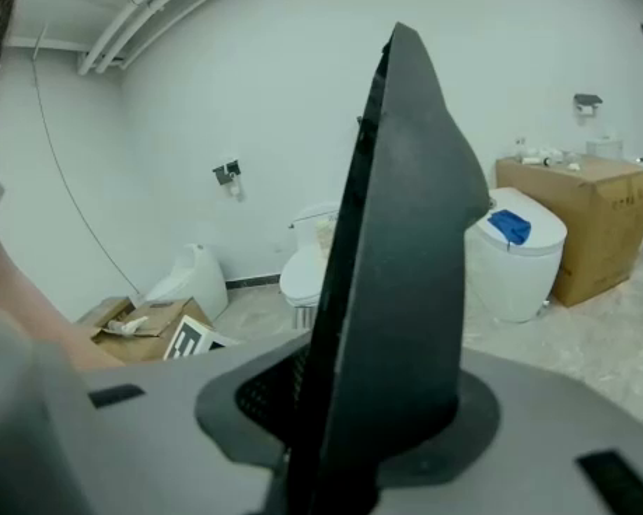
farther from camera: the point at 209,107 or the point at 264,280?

the point at 264,280

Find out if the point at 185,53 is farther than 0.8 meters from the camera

yes

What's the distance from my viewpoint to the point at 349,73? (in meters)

approximately 1.00 meters

